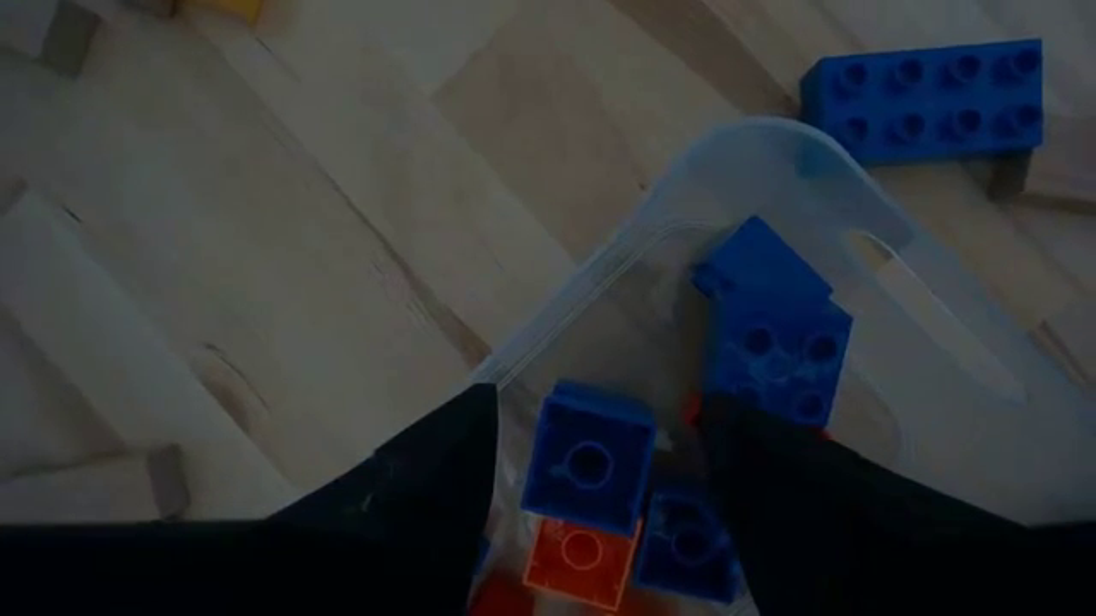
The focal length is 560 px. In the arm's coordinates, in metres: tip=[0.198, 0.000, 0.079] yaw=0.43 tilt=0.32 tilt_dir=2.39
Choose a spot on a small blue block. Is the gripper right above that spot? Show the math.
Small blue block: at (595, 426)
Going straight down, the gripper lands at: (613, 347)
Offset right in the picture ≈ -0.004 m
Offset up in the picture ≈ -0.016 m
Picture right, in the arm's axes = (cos(yaw), sin(yaw)) = (cos(0.43), sin(0.43)) = (0.909, 0.417)
Picture up, in the arm's axes = (-sin(yaw), cos(yaw)) = (-0.417, 0.909)
Move = offset right × picture right + offset up × picture up = -0.004 × (0.909, 0.417) + (-0.016) × (-0.417, 0.909) = (0.003, -0.016) m
New position = tip + move = (0.198, 0.000) + (0.003, -0.016) = (0.201, -0.016) m
Distance to move = √(0.003² + (-0.016)²) = 0.016 m
Lined up (within 0.02 m)? 0.016 < 0.02, so yes
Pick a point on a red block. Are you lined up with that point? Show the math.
Red block: at (579, 558)
Going straight down, the gripper lands at: (613, 347)
Offset right in the picture ≈ -0.009 m
Offset up in the picture ≈ -0.064 m
Picture right, in the arm's axes = (cos(yaw), sin(yaw)) = (cos(0.43), sin(0.43)) = (0.909, 0.417)
Picture up, in the arm's axes = (-sin(yaw), cos(yaw)) = (-0.417, 0.909)
Move = offset right × picture right + offset up × picture up = -0.009 × (0.909, 0.417) + (-0.064) × (-0.417, 0.909) = (0.019, -0.062) m
New position = tip + move = (0.198, 0.000) + (0.019, -0.062) = (0.217, -0.062) m
Distance to move = √(0.019² + (-0.062)²) = 0.065 m
Lined up (within 0.02 m)? 0.065 ≥ 0.02, so no
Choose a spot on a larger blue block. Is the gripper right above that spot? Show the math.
Larger blue block: at (911, 105)
Going straight down, the gripper lands at: (613, 347)
Offset right in the picture ≈ 0.090 m
Offset up in the picture ≈ 0.080 m
Picture right, in the arm's axes = (cos(yaw), sin(yaw)) = (cos(0.43), sin(0.43)) = (0.909, 0.417)
Picture up, in the arm's axes = (-sin(yaw), cos(yaw)) = (-0.417, 0.909)
Move = offset right × picture right + offset up × picture up = 0.090 × (0.909, 0.417) + 0.080 × (-0.417, 0.909) = (0.048, 0.110) m
New position = tip + move = (0.198, 0.000) + (0.048, 0.110) = (0.246, 0.110) m
Distance to move = √(0.048² + 0.110²) = 0.120 m
Lined up (within 0.02 m)? 0.120 ≥ 0.02, so no
